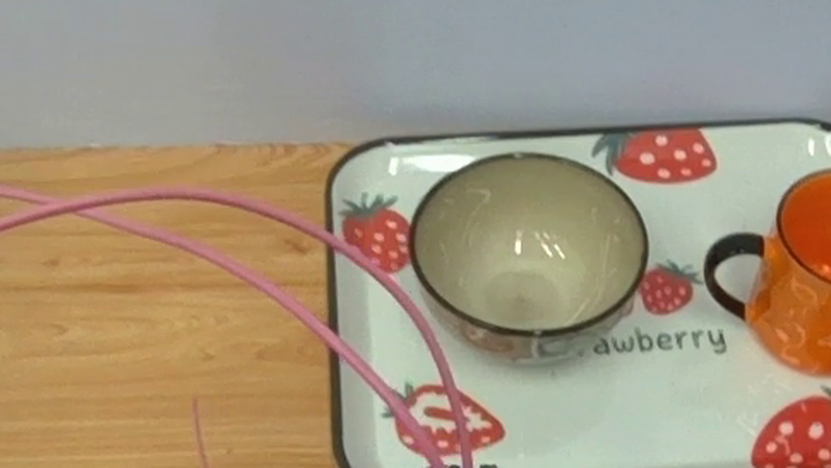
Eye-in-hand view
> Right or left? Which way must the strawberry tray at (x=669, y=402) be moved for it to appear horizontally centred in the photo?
left
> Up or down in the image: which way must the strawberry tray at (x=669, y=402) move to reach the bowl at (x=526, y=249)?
up
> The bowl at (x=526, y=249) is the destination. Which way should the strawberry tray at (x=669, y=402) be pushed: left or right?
left
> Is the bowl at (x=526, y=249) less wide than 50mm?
no
